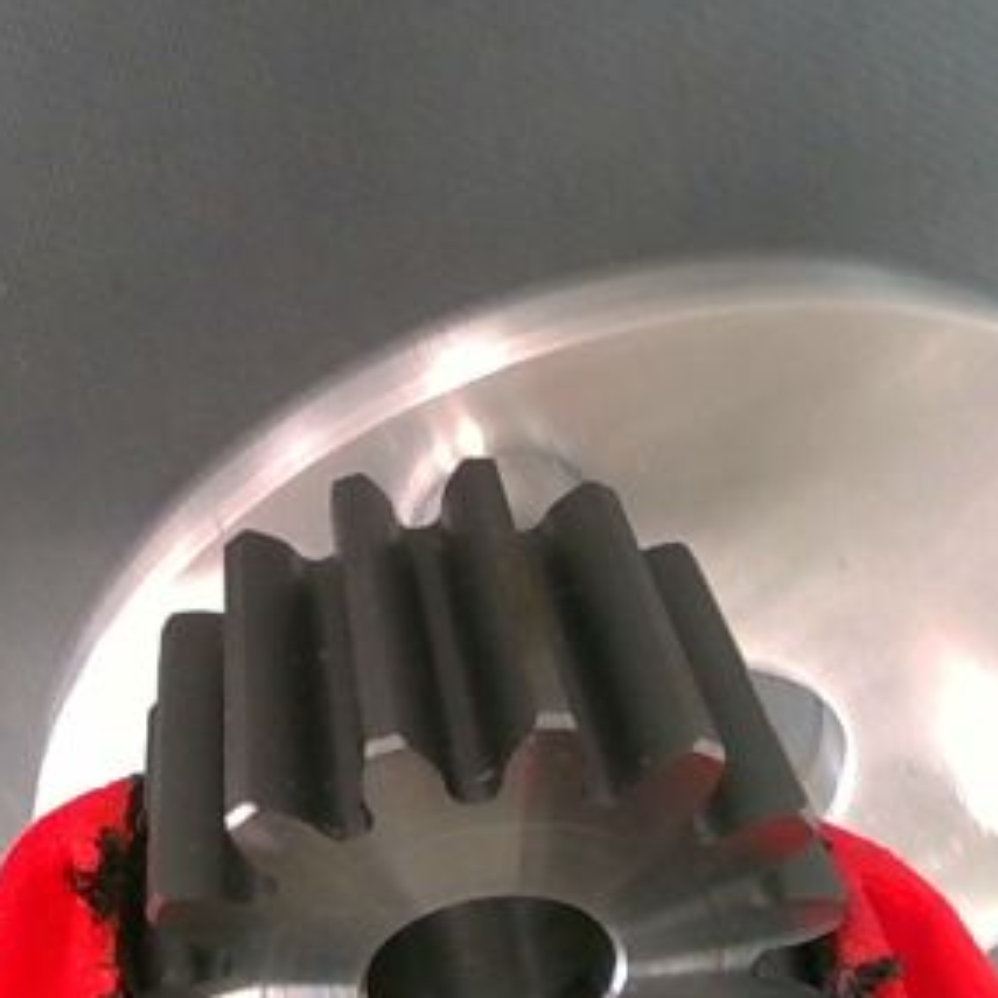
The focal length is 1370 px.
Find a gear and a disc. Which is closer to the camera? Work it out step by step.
Gear: pixel (484, 852), depth ≈ 7.5 cm
Disc: pixel (943, 520), depth ≈ 14.0 cm
Depths: 7.5 < 14.0
Closer to the camera: gear
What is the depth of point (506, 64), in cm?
10.7
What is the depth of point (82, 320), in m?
0.115
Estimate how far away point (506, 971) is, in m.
0.087
